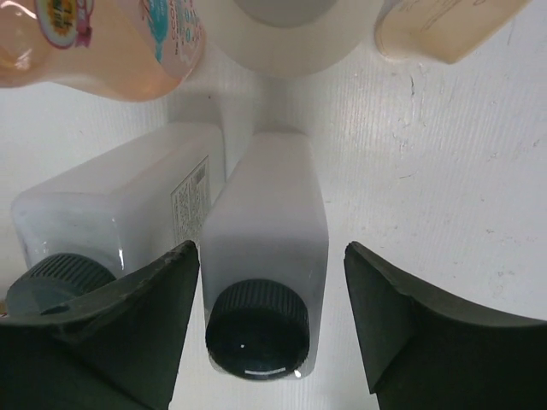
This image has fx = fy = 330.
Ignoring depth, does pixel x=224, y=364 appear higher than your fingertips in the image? No.
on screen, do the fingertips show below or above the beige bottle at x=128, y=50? In the image, the fingertips are below the beige bottle at x=128, y=50.
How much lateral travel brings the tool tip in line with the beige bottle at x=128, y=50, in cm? That's 5.8 cm left.
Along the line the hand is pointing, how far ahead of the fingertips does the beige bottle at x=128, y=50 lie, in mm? Around 53 mm forward.
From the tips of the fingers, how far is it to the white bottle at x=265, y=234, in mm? About 37 mm.
